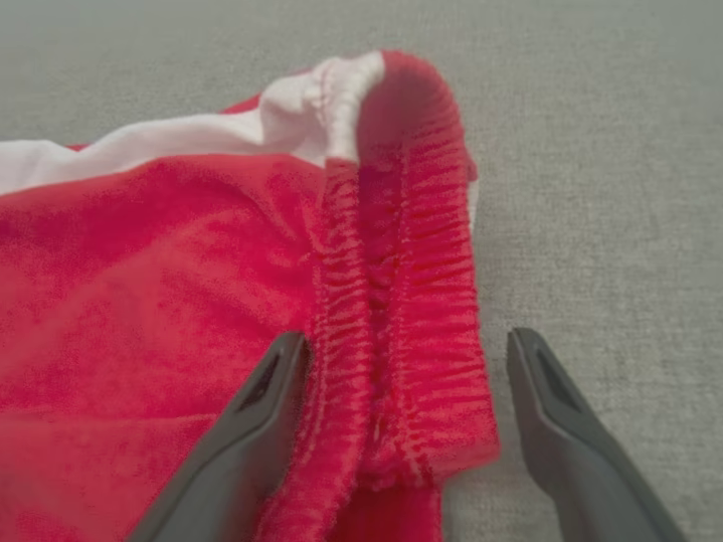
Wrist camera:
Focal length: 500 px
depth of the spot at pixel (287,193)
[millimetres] 121 millimetres
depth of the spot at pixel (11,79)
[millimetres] 294 millimetres
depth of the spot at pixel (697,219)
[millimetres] 124 millimetres
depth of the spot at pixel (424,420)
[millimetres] 93 millimetres
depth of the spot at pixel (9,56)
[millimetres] 327 millimetres
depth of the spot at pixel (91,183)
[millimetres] 143 millimetres
